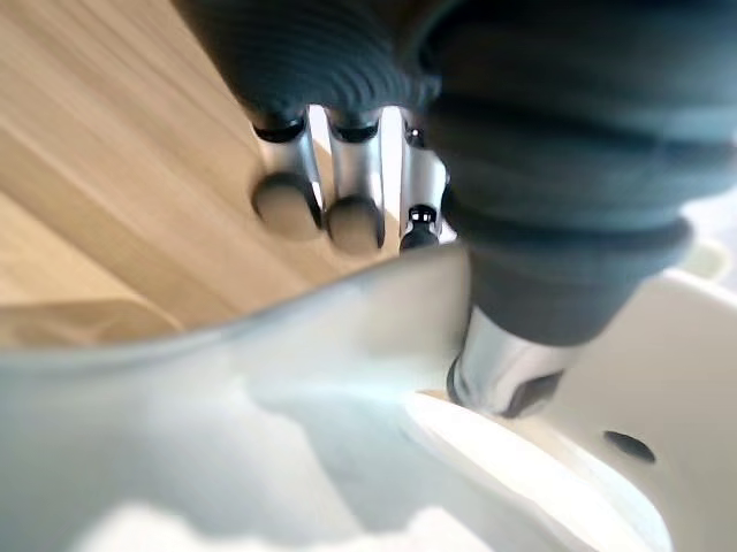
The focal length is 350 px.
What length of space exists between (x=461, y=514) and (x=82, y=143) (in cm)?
16.7

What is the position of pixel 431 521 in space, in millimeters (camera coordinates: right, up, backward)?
(14, -60, -89)

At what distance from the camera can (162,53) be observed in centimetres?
10.9

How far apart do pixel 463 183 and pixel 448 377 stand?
49 mm

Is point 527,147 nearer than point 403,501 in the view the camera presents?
Yes

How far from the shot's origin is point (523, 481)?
0.119m

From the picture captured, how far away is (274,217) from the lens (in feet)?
0.329

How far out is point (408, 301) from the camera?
0.069m

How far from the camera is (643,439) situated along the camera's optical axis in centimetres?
7.7

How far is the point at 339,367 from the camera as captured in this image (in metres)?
0.080

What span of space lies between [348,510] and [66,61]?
0.160 m

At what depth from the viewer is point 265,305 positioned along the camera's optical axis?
13.7 centimetres

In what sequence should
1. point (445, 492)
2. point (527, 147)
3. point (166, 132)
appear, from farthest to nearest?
point (166, 132) > point (445, 492) > point (527, 147)

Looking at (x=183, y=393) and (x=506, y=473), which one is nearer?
(x=183, y=393)

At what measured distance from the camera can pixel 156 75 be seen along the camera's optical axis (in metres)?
0.112

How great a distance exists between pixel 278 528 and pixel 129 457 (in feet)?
0.118

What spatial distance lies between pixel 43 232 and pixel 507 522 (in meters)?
0.172

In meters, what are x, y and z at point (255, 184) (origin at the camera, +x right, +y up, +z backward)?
(-0.039, 0.032, -0.109)

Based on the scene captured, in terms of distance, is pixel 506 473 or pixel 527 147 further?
pixel 506 473

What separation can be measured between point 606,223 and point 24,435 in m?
0.114

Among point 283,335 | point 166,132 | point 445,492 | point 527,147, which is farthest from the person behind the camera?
point 166,132

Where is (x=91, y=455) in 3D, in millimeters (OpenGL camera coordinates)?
(-62, -36, -74)

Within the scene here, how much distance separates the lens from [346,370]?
0.266 feet
